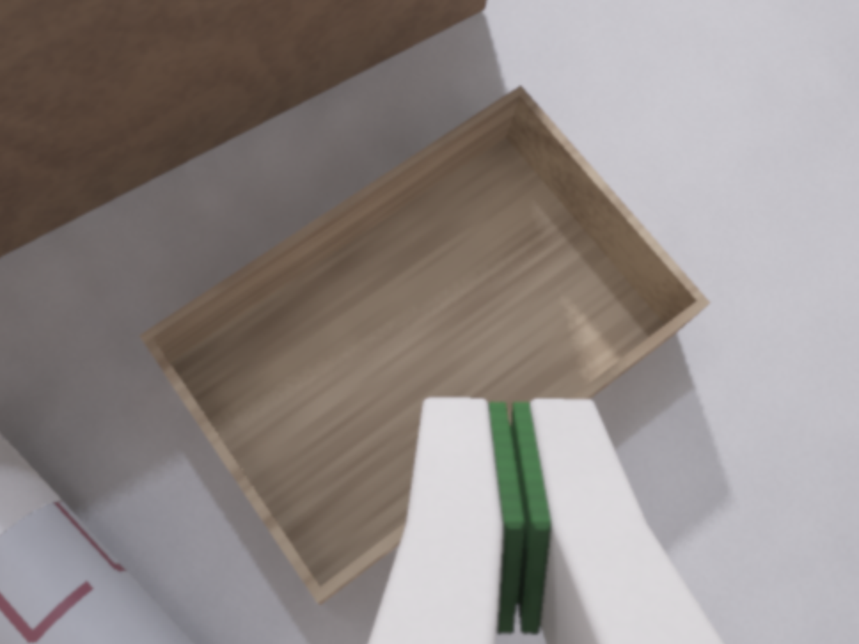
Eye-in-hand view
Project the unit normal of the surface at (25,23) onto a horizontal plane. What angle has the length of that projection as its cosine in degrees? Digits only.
0
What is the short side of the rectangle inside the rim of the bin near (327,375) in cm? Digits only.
4.5
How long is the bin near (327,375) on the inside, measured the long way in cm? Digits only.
7.2
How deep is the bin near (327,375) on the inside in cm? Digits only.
1.6
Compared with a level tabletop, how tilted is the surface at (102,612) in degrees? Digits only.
32
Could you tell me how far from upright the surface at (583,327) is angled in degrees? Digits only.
90
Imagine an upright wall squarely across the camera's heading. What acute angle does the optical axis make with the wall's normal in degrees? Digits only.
74
